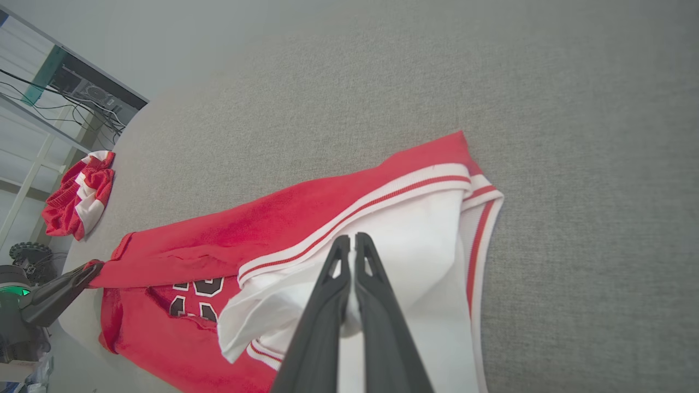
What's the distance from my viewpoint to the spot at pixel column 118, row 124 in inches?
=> About 48.9 in
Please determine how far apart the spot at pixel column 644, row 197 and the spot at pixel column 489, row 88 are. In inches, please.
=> About 3.9 in
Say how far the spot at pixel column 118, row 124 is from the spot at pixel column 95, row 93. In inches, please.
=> About 6.0 in
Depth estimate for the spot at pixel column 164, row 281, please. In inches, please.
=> About 9.6 in
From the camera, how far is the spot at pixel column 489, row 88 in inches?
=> About 6.8 in
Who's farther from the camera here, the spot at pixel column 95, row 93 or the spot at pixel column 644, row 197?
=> The spot at pixel column 95, row 93
